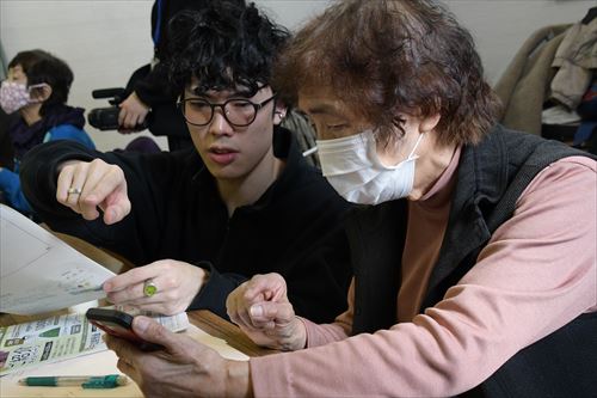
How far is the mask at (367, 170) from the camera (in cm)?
91.1
